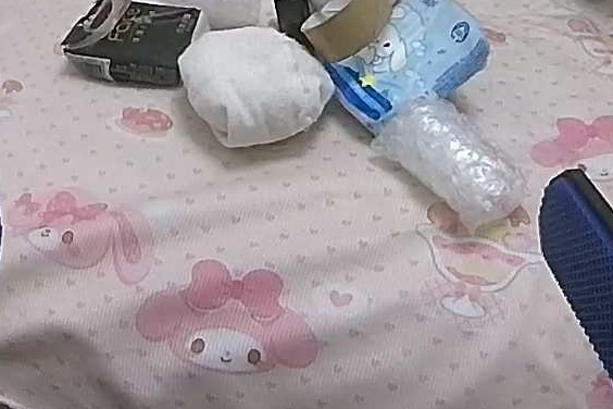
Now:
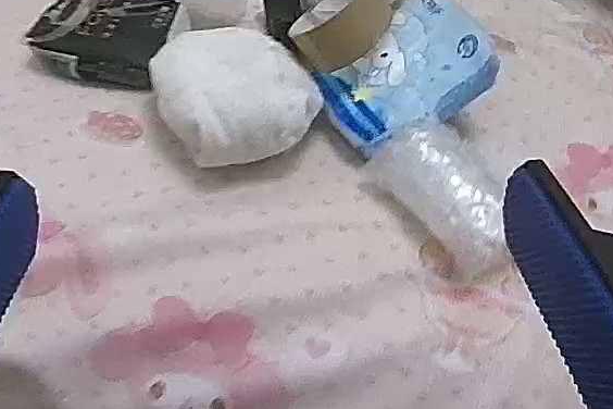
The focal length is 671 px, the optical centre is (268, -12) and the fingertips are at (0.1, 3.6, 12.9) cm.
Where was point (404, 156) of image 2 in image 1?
[408, 128]
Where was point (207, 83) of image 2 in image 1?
[231, 73]
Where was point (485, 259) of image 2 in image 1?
[485, 213]
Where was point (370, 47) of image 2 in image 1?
[373, 38]
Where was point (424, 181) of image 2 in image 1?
[427, 148]
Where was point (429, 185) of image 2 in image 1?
[432, 151]
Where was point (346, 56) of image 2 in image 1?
[351, 47]
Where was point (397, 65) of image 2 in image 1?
[398, 53]
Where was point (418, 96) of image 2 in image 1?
[418, 77]
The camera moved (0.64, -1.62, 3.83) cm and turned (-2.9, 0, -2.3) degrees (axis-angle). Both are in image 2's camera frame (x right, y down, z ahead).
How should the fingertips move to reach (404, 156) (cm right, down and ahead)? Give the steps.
In image 1: (408, 128)
Lens distortion: small
Corrected for the turn = (408, 128) rotated by (2.9, 0, 2.3) degrees = (402, 98)
Parallax in y = 98 − 156 = -58 px
Pixels from centre = 98 − (-12) = 110 px
Depth = (focal length × move down − pixels from centre × move ahead) / parallax = (671 × (-1.62) − 110 × 3.83) / (-58) = (-1087.02 − 421.3) / (-58) = -1508.32 / (-58) = 26.0 cm
Right of the camera ≈ 5.5 cm
Down from the camera ≈ 6.8 cm
Offset = (right, down, depth) − fingertips = (5.5, 6.8, 26.0) − (0.1, 3.6, 12.9) = (5.4, 3.2, 13.1) cm
Is that point where the fingertips would close? no
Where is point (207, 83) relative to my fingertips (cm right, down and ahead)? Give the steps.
In image 1: (231, 73)
Lens distortion: small
Corrected for the turn = (231, 73) rotated by (2.9, 0, 2.3) degrees = (229, 37)
Parallax in y = 37 − 83 = -46 px
Pixels from centre = 37 − (-12) = 49 px
Depth = (focal length × move down − pixels from centre × move ahead) / parallax = (671 × (-1.62) − 49 × 3.83) / (-46) = (-1087.02 − 187.67) / (-46) = -1274.69 / (-46) = 27.7 cm
Right of the camera = (x − centre x) × depth / focal length = (207 − 268) × 27.7 / 671 = -2.5 cm
Down from the camera = (y − centre y) × depth / focal length = (83 − (-12)) × 27.7 / 671 = 3.9 cm
Offset = (right, down, depth) − fingertips = (-2.5, 3.9, 27.7) − (0.1, 3.6, 12.9) = (-2.6, 0.3, 14.8) cm
Is that point where the fingertips would close? no
